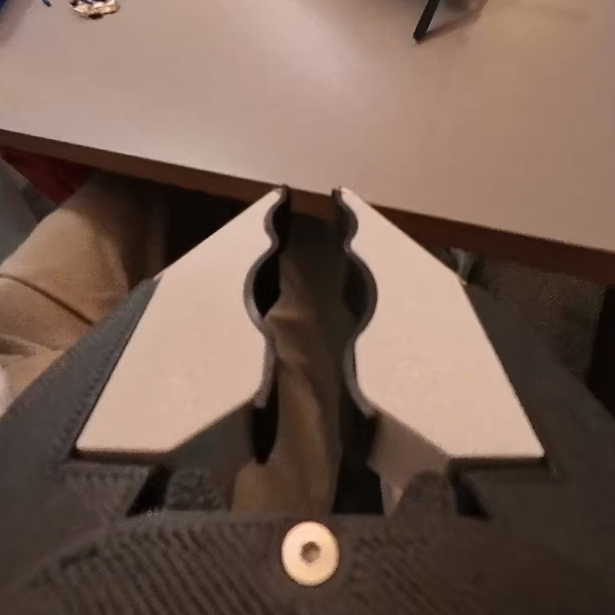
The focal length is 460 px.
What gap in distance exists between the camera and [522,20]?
28.2 cm

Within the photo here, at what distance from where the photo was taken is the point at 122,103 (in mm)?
389

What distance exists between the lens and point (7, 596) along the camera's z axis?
53mm

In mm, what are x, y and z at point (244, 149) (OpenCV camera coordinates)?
(-44, -114, 316)

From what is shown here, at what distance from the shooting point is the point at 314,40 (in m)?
0.342

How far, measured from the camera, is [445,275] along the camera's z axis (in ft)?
0.316

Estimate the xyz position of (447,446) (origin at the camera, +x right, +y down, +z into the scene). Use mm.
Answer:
(20, 18, 68)

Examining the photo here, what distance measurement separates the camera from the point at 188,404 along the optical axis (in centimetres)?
7.3

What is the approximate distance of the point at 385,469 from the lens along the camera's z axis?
0.080m

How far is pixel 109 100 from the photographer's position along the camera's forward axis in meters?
0.395

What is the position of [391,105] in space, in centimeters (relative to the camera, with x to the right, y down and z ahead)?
(5.6, -13.6, 28.9)

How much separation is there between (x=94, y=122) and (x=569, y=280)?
34.26 inches

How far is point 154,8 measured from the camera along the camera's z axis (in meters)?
0.445
